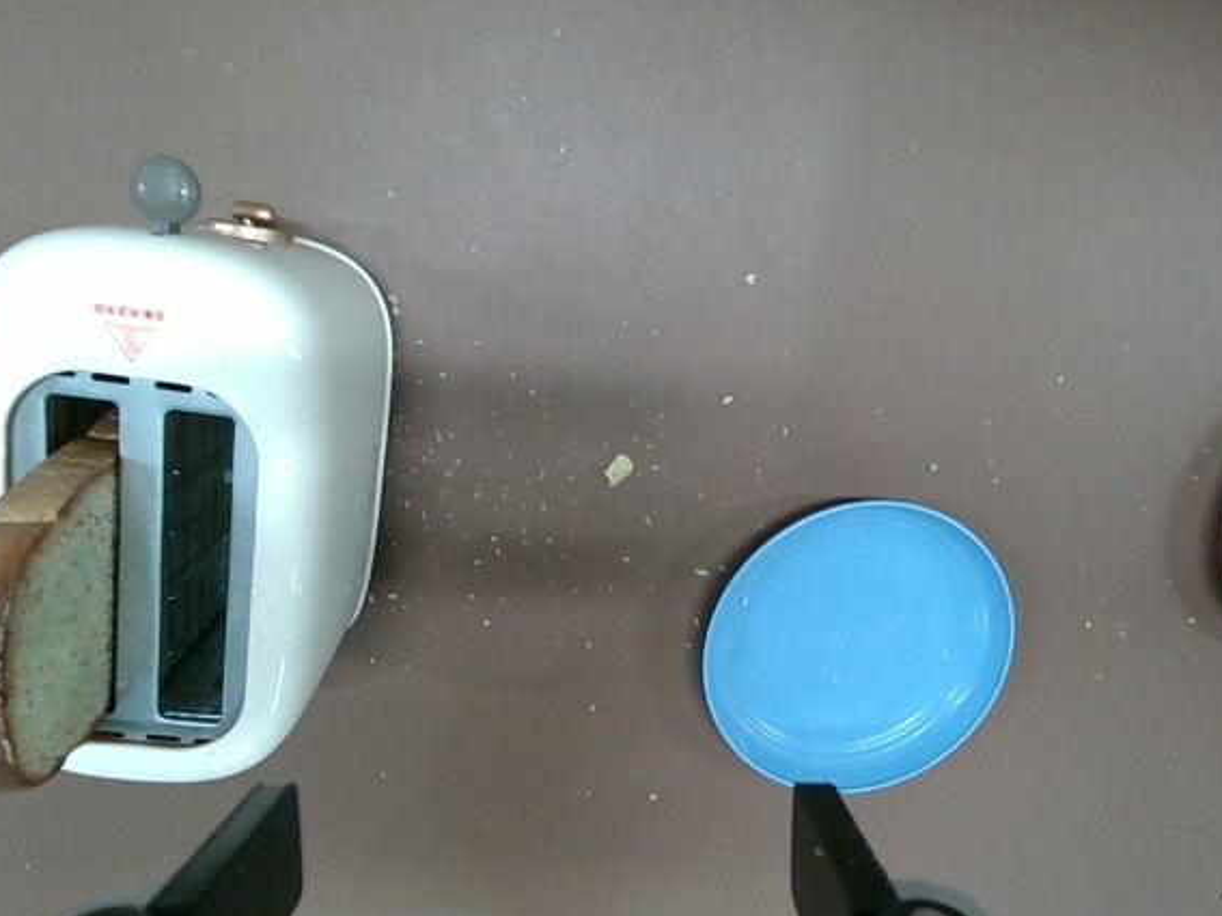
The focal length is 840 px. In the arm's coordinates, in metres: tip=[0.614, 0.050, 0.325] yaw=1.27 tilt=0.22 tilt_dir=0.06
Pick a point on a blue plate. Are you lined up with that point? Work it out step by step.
Blue plate: at (861, 639)
Going straight down, the gripper lands at: (538, 429)
Gap right in the image: about 0.199 m
Gap up in the image: about -0.141 m
Image right, in the arm's axes = (cos(yaw), sin(yaw)) = (cos(1.27), sin(1.27)) = (0.296, 0.955)
Image up, in the arm's axes = (-sin(yaw), cos(yaw)) = (-0.955, 0.296)
Move = gap right * image right + gap up * image up = 0.199 * (0.296, 0.955) + (-0.141) * (-0.955, 0.296) = (0.194, 0.148) m
Target = tip + move = (0.614, 0.050) + (0.194, 0.148) = (0.808, 0.198) m
Distance to move = sqrt(0.194^2 + 0.148^2) = 0.244 m
Lined up (within 0.02 m)? 0.244 >= 0.02, so no
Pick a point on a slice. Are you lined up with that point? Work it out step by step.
Slice: at (26, 589)
Going straight down, the gripper lands at: (538, 429)
Gap right in the image: about -0.159 m
Gap up in the image: about 0.006 m, after correcting for the viewing angle (in raw pixels, the point is below the landing spot)
Image right, in the arm's axes = (cos(yaw), sin(yaw)) = (cos(1.27), sin(1.27)) = (0.296, 0.955)
Image up, in the arm's axes = (-sin(yaw), cos(yaw)) = (-0.955, 0.296)
Move = gap right * image right + gap up * image up = -0.159 * (0.296, 0.955) + 0.006 * (-0.955, 0.296) = (-0.053, -0.150) m
Target = tip + move = (0.614, 0.050) + (-0.053, -0.150) = (0.561, -0.100) m
Distance to move = sqrt((-0.053)^2 + (-0.150)^2) = 0.159 m
Lined up (within 0.02 m)? 0.159 >= 0.02, so no
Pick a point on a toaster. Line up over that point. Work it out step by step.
Toaster: at (233, 341)
Going straight down, the gripper lands at: (538, 429)
Gap right in the image: about -0.107 m
Gap up in the image: about 0.074 m
Image right, in the arm's axes = (cos(yaw), sin(yaw)) = (cos(1.27), sin(1.27)) = (0.296, 0.955)
Image up, in the arm's axes = (-sin(yaw), cos(yaw)) = (-0.955, 0.296)
Move = gap right * image right + gap up * image up = -0.107 * (0.296, 0.955) + 0.074 * (-0.955, 0.296) = (-0.102, -0.080) m
Target = tip + move = (0.614, 0.050) + (-0.102, -0.080) = (0.512, -0.030) m
Distance to move = sqrt((-0.102)^2 + (-0.080)^2) = 0.130 m
Lined up before moving (within 0.02 m)? 0.130 >= 0.02, so no
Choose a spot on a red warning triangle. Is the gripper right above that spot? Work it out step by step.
Red warning triangle: at (132, 337)
Going straight down, the gripper lands at: (538, 429)
Gap right in the image: about -0.141 m
Gap up in the image: about 0.077 m
Image right, in the arm's axes = (cos(yaw), sin(yaw)) = (cos(1.27), sin(1.27)) = (0.296, 0.955)
Image up, in the arm's axes = (-sin(yaw), cos(yaw)) = (-0.955, 0.296)
Move = gap right * image right + gap up * image up = -0.141 * (0.296, 0.955) + 0.077 * (-0.955, 0.296) = (-0.115, -0.112) m
Target = tip + move = (0.614, 0.050) + (-0.115, -0.112) = (0.499, -0.062) m
Distance to move = sqrt((-0.115)^2 + (-0.112)^2) = 0.161 m
Lined up (within 0.02 m)? 0.161 >= 0.02, so no
